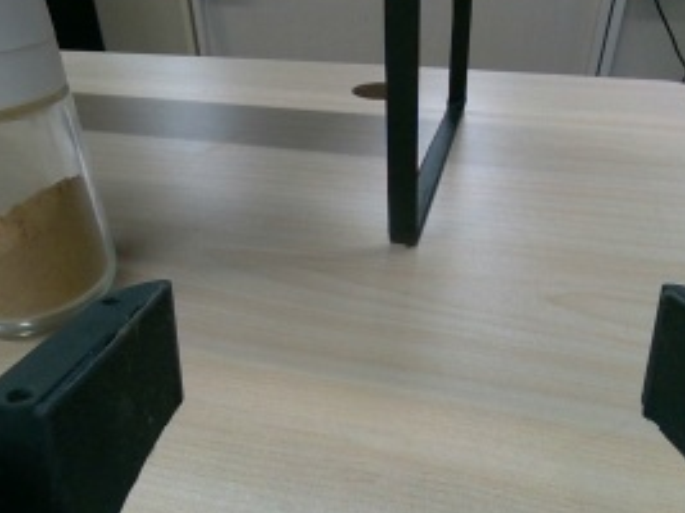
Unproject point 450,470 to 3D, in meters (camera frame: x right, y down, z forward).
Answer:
(0.027, 0.053, 0.136)

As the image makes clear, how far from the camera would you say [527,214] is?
0.251m

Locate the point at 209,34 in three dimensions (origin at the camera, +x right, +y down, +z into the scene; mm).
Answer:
(-356, -594, 1513)

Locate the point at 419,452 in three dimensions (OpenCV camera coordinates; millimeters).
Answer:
(20, 50, 141)

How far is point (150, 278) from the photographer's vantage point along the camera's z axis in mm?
211

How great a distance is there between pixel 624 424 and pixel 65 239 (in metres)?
0.162

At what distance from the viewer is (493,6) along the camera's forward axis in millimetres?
1265

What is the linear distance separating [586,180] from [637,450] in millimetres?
172

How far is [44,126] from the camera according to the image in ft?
0.475

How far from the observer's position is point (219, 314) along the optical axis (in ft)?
0.626

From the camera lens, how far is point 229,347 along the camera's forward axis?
176 mm

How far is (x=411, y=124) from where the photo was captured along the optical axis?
0.183m

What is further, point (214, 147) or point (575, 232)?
point (214, 147)

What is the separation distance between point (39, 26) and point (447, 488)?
14.9cm

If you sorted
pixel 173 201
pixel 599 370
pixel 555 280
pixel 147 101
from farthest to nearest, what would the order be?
pixel 147 101 > pixel 173 201 > pixel 555 280 > pixel 599 370

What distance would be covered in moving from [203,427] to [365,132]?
236 mm

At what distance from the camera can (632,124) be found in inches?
13.82

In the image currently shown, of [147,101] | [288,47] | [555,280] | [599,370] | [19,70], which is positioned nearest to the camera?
[19,70]

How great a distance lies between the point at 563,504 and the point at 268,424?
3.01 inches

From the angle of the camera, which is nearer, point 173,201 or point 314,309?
point 314,309

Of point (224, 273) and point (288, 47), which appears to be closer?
point (224, 273)

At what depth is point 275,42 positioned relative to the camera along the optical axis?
1.462 m

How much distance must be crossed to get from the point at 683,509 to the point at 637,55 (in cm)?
136.1
